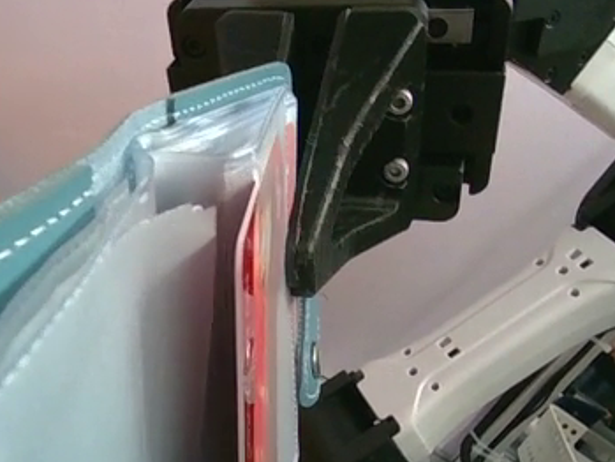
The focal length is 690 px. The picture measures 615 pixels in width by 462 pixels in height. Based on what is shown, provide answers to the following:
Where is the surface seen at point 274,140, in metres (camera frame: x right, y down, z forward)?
(-0.007, -0.017, 0.130)

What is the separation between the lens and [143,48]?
70.0cm

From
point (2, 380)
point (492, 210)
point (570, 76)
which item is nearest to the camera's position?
point (2, 380)

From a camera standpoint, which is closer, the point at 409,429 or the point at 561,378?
the point at 409,429

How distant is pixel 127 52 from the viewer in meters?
0.70

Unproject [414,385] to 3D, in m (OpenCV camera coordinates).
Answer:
(0.071, 0.103, 0.464)

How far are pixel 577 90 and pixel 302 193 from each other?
0.23 metres

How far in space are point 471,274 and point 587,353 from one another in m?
0.15

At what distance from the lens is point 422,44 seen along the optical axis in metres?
0.19

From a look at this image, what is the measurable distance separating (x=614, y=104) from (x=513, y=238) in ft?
1.38

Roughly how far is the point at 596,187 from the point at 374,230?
355 millimetres

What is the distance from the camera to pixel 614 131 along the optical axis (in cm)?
37.8

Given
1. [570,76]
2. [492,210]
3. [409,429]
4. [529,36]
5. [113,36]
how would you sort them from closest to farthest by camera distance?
[529,36] → [570,76] → [409,429] → [113,36] → [492,210]

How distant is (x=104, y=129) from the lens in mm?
721

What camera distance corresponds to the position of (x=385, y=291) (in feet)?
2.59

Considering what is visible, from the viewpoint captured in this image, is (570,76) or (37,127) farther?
(37,127)

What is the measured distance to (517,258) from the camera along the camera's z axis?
768 millimetres

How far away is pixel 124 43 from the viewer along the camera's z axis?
0.70 m

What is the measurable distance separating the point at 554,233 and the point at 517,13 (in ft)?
1.70

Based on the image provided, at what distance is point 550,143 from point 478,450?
14.28 inches

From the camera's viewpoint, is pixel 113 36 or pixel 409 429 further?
pixel 113 36

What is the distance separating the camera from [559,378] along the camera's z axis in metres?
0.79

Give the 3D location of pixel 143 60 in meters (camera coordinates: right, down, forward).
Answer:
(-0.168, -0.173, 0.703)
